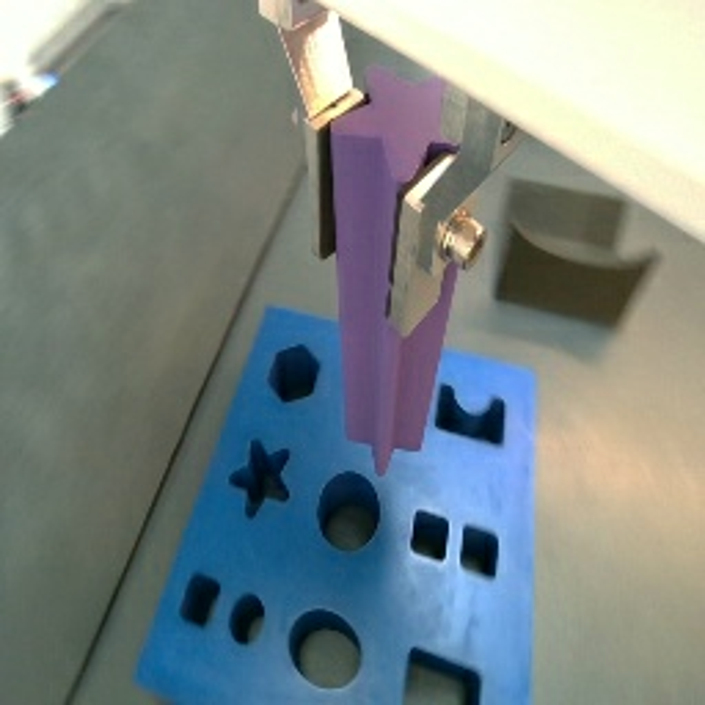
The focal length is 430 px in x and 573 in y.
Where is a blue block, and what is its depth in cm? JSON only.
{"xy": [444, 582], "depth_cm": 27.4}
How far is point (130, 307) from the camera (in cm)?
36.5
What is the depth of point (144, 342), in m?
0.368
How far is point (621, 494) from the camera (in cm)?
34.1
